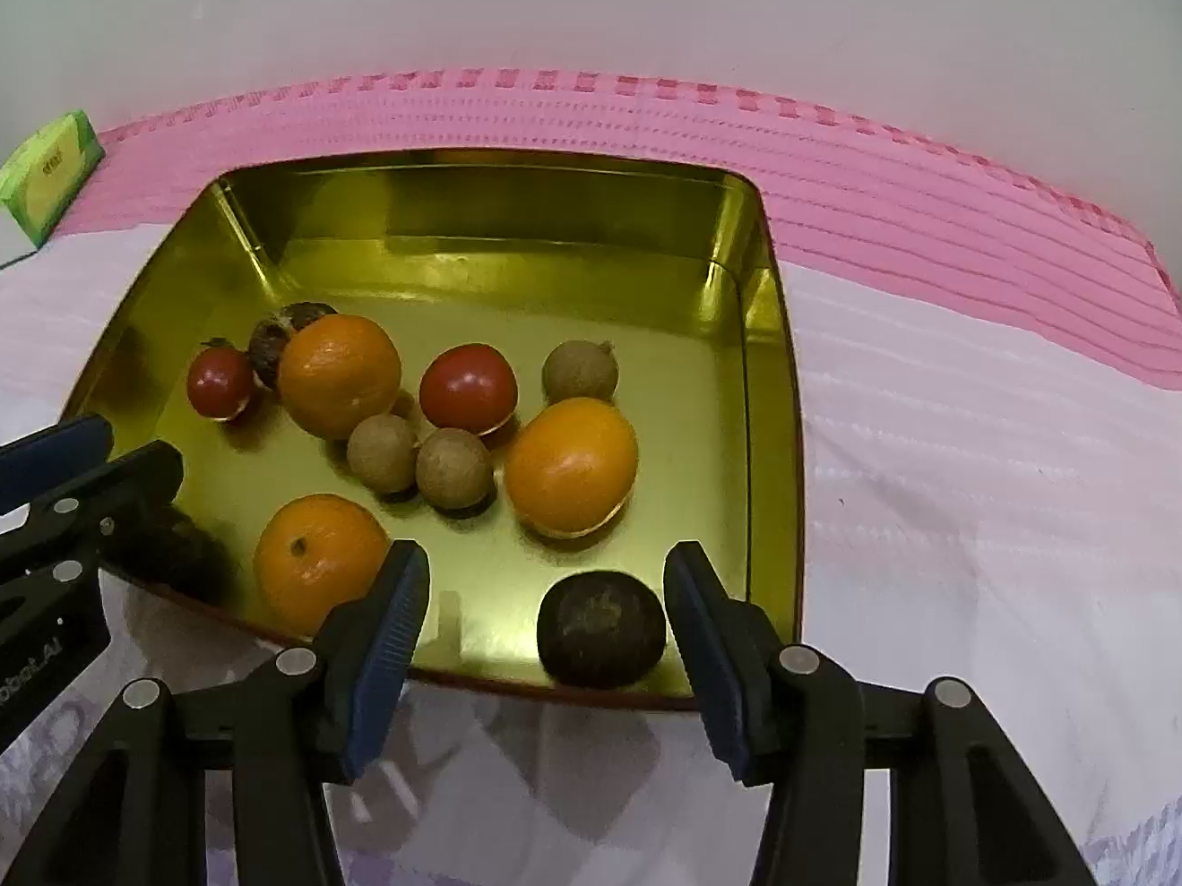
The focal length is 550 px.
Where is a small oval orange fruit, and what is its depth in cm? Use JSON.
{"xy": [571, 465], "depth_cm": 14.5}
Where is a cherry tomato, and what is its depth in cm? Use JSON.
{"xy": [466, 388], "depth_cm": 16.5}
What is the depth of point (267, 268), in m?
0.237
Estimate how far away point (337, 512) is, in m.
0.141
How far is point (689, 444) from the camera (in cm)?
18.0
